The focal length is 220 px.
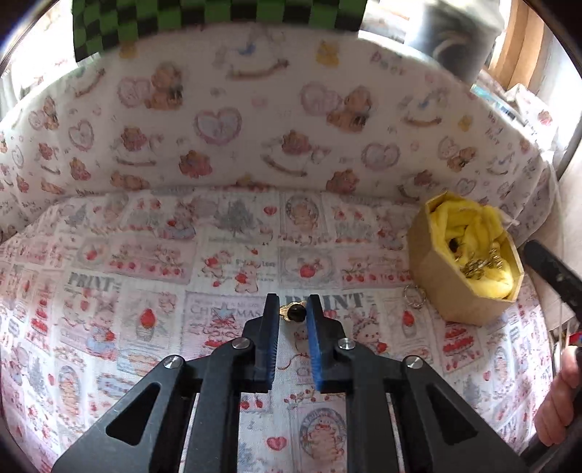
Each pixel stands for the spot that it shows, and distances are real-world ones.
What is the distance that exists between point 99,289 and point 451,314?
10.30 inches

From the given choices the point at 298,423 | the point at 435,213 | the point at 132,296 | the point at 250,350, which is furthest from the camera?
the point at 435,213

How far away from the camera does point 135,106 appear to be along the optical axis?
11.0cm

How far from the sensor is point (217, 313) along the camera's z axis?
0.128 metres

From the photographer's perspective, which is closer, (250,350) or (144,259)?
(250,350)

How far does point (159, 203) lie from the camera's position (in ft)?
0.550

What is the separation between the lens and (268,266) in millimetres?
153

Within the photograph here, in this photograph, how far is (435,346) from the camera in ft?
0.417

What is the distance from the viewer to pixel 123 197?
0.167 metres

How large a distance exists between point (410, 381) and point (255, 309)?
100mm

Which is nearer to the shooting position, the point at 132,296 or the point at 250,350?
the point at 250,350

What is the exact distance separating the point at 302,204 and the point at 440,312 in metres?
0.148

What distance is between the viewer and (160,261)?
139mm

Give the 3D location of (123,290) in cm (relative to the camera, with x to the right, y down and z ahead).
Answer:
(-11.4, 3.2, 12.0)

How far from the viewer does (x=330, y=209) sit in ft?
0.626

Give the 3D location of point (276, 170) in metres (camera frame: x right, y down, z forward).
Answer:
(-0.011, -0.061, 0.182)

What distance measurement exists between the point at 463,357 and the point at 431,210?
134 millimetres

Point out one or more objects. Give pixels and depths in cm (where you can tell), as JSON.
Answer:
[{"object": "shiny gold metal ring", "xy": [292, 313]}, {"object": "printed cloth", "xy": [145, 254], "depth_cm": 13.9}]
